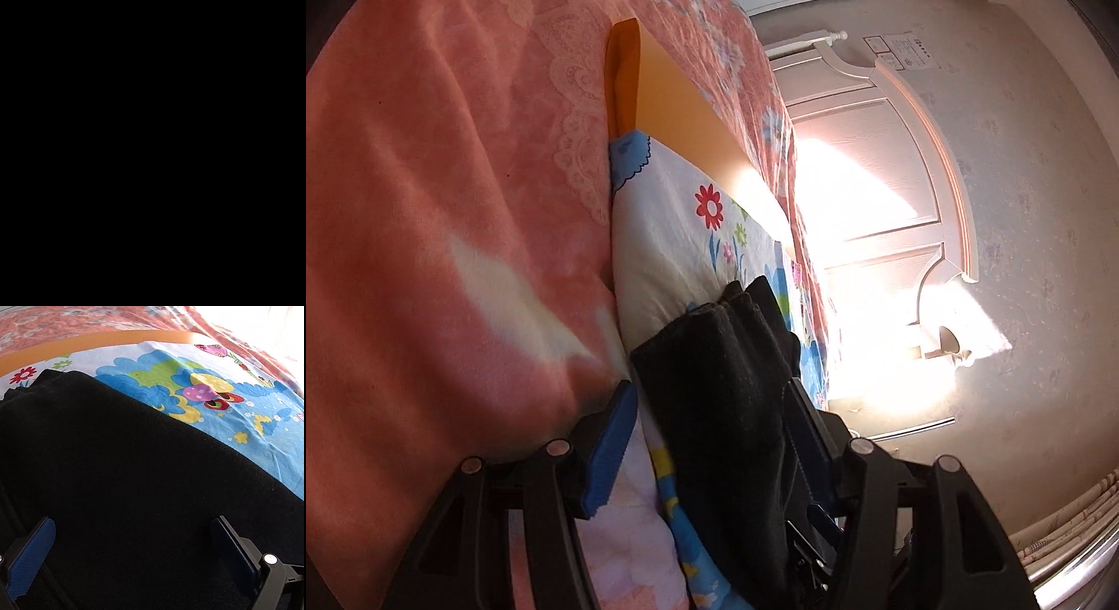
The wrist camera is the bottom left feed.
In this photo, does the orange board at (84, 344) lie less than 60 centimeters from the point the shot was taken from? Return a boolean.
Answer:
True
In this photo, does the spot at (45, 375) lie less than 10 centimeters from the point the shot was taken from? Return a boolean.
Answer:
False
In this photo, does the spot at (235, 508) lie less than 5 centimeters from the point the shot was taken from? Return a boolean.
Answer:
False
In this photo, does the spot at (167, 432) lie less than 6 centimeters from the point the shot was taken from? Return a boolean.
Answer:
False
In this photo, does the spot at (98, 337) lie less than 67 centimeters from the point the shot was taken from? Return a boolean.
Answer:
True
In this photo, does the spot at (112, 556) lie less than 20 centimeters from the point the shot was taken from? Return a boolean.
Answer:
True
